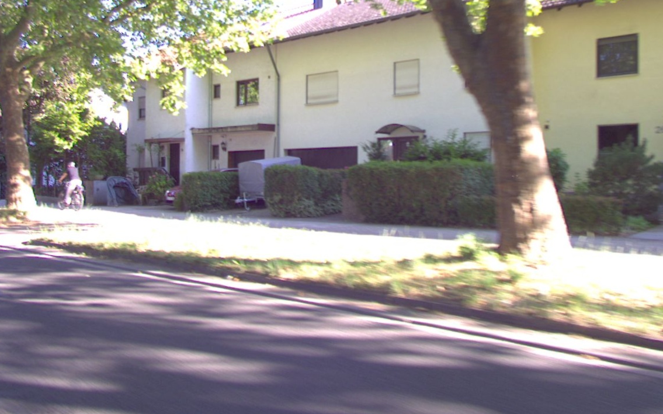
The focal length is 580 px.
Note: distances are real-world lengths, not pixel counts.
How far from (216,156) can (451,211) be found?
16018 millimetres

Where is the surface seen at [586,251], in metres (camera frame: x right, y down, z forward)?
(3.41, 0.58, 8.06)

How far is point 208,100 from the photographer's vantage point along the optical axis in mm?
28179

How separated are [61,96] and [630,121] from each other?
25.1 meters

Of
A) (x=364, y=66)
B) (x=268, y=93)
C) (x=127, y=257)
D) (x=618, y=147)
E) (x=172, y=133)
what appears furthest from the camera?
(x=172, y=133)

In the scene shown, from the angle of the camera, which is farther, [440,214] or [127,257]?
[440,214]

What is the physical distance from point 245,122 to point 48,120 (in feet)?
34.9

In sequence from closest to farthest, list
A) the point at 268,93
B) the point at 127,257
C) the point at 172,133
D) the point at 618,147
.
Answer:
the point at 127,257 < the point at 618,147 < the point at 268,93 < the point at 172,133

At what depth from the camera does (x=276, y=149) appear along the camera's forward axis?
25.7 metres

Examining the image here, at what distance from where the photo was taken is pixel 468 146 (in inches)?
802

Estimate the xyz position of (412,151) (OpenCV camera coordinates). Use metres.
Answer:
(2.62, -1.77, 19.22)

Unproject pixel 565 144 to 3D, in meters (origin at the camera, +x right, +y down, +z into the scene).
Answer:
(7.66, -2.02, 19.49)

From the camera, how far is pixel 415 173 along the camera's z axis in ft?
51.4

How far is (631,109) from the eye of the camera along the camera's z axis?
60.0 ft

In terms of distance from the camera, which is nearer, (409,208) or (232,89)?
(409,208)

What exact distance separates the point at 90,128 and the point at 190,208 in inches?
348

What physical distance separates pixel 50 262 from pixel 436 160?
12093mm

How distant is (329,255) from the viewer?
9321 mm

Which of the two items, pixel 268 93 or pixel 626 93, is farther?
pixel 268 93

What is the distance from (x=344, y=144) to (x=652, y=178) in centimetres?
1136

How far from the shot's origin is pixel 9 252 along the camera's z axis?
36.3ft

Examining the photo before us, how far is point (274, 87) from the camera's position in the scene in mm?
25646

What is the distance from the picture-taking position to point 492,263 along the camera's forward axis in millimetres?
7220
